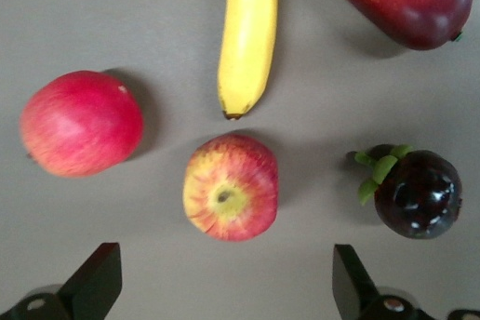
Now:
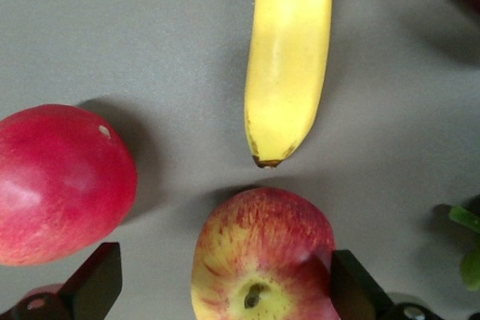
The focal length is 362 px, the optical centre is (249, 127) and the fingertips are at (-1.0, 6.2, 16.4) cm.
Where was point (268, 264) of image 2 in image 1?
[233, 175]
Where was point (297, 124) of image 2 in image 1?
[251, 89]
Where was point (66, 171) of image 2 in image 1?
[99, 113]
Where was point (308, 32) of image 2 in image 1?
[260, 29]
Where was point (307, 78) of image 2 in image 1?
[258, 59]
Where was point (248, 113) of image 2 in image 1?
[220, 81]
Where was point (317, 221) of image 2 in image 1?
[266, 153]
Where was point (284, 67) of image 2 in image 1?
[243, 51]
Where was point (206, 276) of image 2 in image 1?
[193, 183]
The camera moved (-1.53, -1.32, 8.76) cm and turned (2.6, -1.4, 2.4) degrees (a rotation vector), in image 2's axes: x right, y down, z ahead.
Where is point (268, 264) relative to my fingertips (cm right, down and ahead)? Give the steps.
Same point in image 1: (233, 175)
Lens distortion: small
With the camera's turn undone = (233, 175) rotated by (-2.6, 1.4, -2.4) degrees = (244, 192)
Disparity in y = 192 - 264 = -72 px
Pixels from centre = 192 - 127 = 65 px
Depth = (focal length × move down - pixels from centre × move ahead) / disparity = (362 × (-1.32) - 65 × 8.76) / (-72) = (-477.84 - 569.4) / (-72) = -1047.24 / (-72) = 14.5 cm
Right of the camera = (x - centre x) × depth / focal length = (268 - 249) × 14.5 / 362 = 0.8 cm
Down from the camera = (y - centre y) × depth / focal length = (264 - 127) × 14.5 / 362 = 5.5 cm
From the fingertips = (right, down, depth) - fingertips = (0.8, 5.5, 14.5) - (-1.0, 6.2, 16.4) = (1.8, -0.7, -1.9) cm
Would closing now pinch that exact spot? yes
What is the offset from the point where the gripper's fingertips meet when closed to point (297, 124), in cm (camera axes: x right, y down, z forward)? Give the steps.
Same point in image 1: (251, 89)
Lens distortion: small
With the camera's turn undone = (251, 89) rotated by (-2.6, 1.4, -2.4) degrees = (259, 105)
Disparity in x = 259 - 297 = -38 px
Pixels from centre = 259 - 249 = 10 px
Depth = (focal length × move right - pixels from centre × move ahead) / disparity = (362 × (-1.53) - 10 × 8.76) / (-38) = (-553.86 - 87.6) / (-38) = -641.46 / (-38) = 16.9 cm
Right of the camera = (x - centre x) × depth / focal length = (297 - 249) × 16.9 / 362 = 2.2 cm
Down from the camera = (y - centre y) × depth / focal length = (124 - 127) × 16.9 / 362 = -0.1 cm
From the fingertips = (right, down, depth) - fingertips = (2.2, -0.1, 16.9) - (-1.0, 6.2, 16.4) = (3.2, -6.3, 0.5) cm
Would closing now pinch that exact spot? no
